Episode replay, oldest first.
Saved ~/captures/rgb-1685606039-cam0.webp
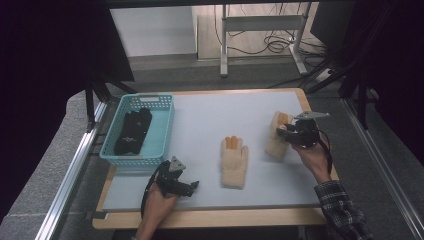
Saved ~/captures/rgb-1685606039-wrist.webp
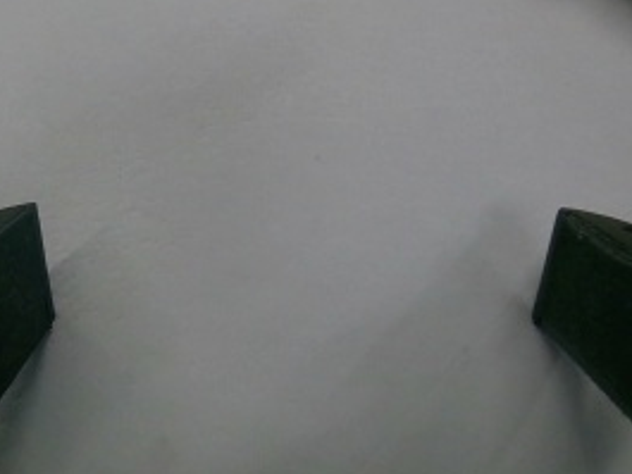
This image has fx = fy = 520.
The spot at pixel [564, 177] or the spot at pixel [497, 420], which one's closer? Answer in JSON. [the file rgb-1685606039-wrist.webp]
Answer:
{"result": "spot at pixel [497, 420]"}
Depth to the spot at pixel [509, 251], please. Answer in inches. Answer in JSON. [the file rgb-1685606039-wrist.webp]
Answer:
{"result_in": 4.4}
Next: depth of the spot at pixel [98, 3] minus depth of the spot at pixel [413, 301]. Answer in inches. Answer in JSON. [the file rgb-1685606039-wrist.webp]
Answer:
{"result_in": 0.8}
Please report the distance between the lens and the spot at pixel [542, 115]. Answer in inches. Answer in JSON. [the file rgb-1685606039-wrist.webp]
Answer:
{"result_in": 5.1}
